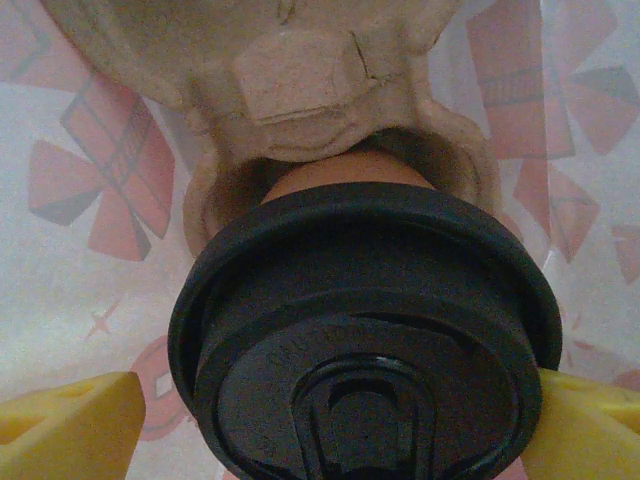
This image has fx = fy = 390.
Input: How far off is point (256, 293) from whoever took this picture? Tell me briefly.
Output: In this image, the depth of point (256, 293) is roughly 72mm.
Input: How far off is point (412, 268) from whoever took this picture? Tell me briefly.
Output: In this image, the depth of point (412, 268) is roughly 67mm.
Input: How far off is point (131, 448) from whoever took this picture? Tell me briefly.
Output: In this image, the depth of point (131, 448) is roughly 89mm.
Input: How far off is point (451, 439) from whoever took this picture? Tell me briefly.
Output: In this image, the depth of point (451, 439) is roughly 79mm.
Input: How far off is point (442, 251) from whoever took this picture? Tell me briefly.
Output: In this image, the depth of point (442, 251) is roughly 72mm.
